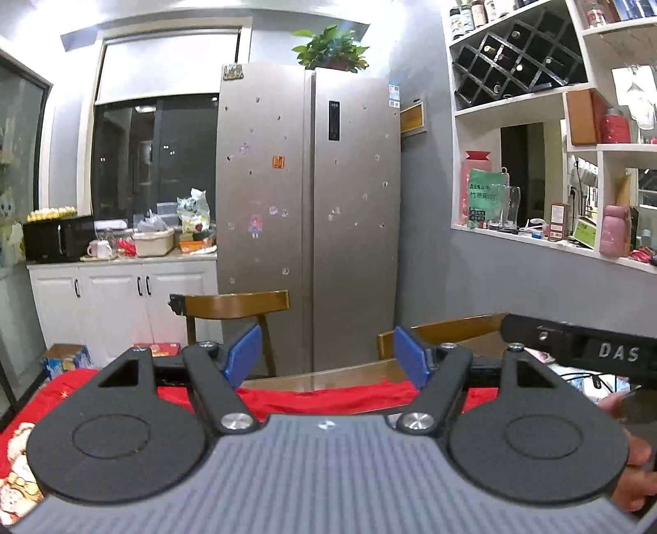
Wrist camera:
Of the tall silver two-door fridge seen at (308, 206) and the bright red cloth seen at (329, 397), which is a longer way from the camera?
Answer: the tall silver two-door fridge
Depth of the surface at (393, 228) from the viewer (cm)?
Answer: about 161.5 cm
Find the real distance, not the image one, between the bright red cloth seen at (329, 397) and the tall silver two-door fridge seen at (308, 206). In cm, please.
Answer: about 105.1 cm
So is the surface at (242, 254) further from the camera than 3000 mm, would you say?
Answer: no
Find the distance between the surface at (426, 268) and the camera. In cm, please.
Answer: about 152.5 cm
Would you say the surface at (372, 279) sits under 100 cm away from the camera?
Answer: no
